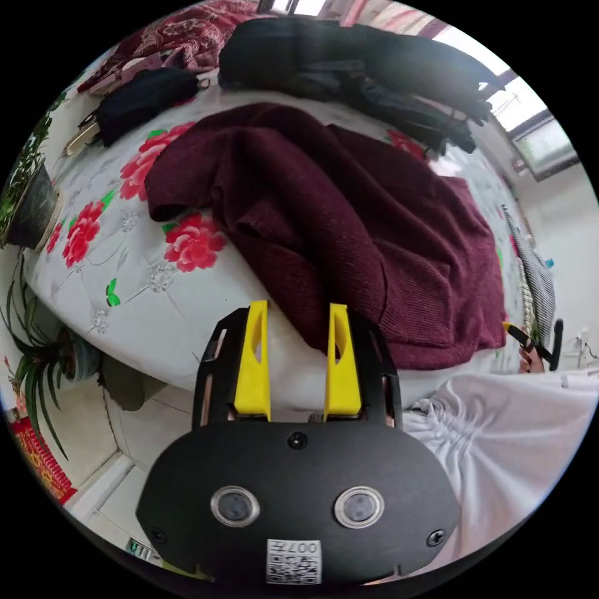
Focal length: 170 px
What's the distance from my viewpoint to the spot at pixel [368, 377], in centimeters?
7.2 cm
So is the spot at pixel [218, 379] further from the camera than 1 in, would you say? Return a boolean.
true
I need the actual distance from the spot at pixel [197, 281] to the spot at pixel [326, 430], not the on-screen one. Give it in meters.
0.178 m
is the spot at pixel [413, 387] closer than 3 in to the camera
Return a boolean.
false
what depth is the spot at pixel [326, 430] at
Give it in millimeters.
49 mm
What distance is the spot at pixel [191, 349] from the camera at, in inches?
6.2 in
